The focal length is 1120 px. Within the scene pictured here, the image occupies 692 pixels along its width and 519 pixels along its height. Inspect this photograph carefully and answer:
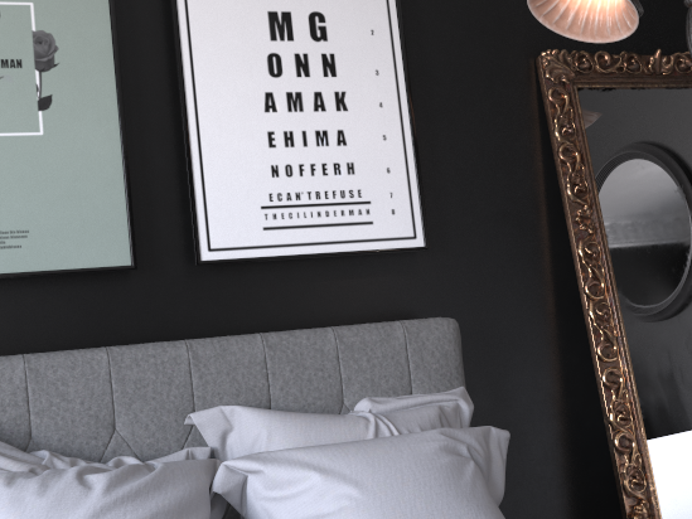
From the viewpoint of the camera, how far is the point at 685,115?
4155mm

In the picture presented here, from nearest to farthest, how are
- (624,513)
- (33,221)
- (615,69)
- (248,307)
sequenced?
(33,221), (248,307), (624,513), (615,69)

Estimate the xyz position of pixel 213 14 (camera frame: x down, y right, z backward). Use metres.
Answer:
(-0.76, -0.41, -3.43)

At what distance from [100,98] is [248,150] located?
1.58ft

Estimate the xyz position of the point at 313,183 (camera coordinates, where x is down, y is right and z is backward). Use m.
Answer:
(-0.24, -0.10, -3.50)

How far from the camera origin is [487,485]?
294 centimetres

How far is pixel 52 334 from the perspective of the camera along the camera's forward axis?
3.16 meters

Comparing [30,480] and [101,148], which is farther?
[101,148]

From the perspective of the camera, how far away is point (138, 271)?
3286mm

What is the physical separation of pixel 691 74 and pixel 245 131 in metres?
1.78

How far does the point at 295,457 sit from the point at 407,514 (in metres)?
0.32

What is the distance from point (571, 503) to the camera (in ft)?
12.5

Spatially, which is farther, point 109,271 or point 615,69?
point 615,69

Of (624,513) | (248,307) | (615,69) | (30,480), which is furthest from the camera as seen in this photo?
(615,69)

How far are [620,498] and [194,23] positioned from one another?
2035 mm

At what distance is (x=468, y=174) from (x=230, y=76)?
0.90m

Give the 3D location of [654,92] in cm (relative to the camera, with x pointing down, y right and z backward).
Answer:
(-60, 111, -412)

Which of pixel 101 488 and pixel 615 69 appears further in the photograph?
pixel 615 69

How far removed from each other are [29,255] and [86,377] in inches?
15.4

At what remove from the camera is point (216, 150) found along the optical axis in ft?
11.1

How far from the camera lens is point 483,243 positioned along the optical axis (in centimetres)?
379

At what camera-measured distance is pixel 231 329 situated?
11.1 ft

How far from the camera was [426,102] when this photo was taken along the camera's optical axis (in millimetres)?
3768
